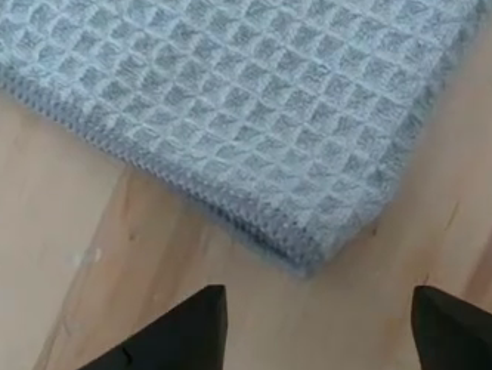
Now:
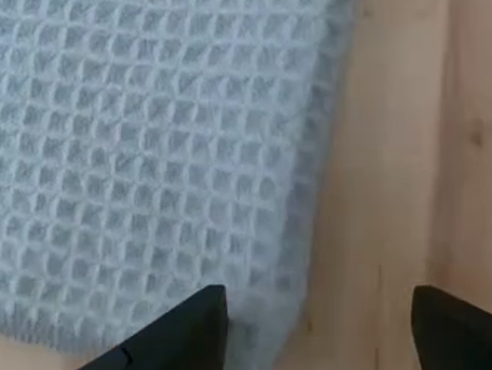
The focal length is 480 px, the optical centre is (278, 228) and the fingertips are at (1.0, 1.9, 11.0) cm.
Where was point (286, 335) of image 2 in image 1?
[362, 225]
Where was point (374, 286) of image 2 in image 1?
[444, 224]
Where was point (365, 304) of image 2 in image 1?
[429, 238]
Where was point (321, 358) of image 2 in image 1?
[372, 271]
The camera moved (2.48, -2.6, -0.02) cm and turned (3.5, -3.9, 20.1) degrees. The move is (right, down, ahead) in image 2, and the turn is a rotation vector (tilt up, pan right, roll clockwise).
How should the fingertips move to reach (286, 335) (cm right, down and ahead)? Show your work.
Same point in image 1: (362, 225)
Lens distortion: small
With the camera's turn undone = (362, 225) rotated by (-3.5, 3.9, -20.1) degrees = (394, 219)
Shift in y = 219 - 335 = -116 px
Pixels from centre = 219 - 228 = -9 px
Depth = (focal length * move down - pixels from centre * move ahead) / shift = (480 * (-2.6) - (-9) * (-0.02)) / (-116) = (-1248 - 0.18) / (-116) = -1248.18 / (-116) = 10.8 cm
Right of the camera = (x - centre x) * depth / focal length = (286 - 278) * 10.8 / 480 = 0.2 cm
Down from the camera = (y - centre y) * depth / focal length = (335 - 228) * 10.8 / 480 = 2.4 cm
From the fingertips = (right, down, depth) - fingertips = (0.2, 2.4, 10.8) - (1.0, 1.9, 11.0) = (-0.8, 0.5, -0.2) cm
Would the fingertips close on that exact spot? yes
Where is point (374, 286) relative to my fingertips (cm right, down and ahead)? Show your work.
Same point in image 1: (444, 224)
Lens distortion: small
With the camera's turn undone = (444, 224) rotated by (-3.5, 3.9, -20.1) degrees = (474, 189)
Shift in x = 474 - 374 = 100 px
Pixels from centre = 474 - 278 = 196 px
Depth = (focal length * move right - pixels from centre * move ahead) / shift = (480 * 2.48 - 196 * (-0.02)) / 100 = (1190.4 - (-3.92)) / 100 = 1194.32 / 100 = 11.9 cm
Right of the camera = (x - centre x) * depth / focal length = (374 - 278) * 11.9 / 480 = 2.4 cm
Down from the camera = (y - centre y) * depth / focal length = (286 - 228) * 11.9 / 480 = 1.4 cm
From the fingertips = (right, down, depth) - fingertips = (2.4, 1.4, 11.9) - (1.0, 1.9, 11.0) = (1.4, -0.5, 0.9) cm
Would the fingertips close on that exact spot? maybe
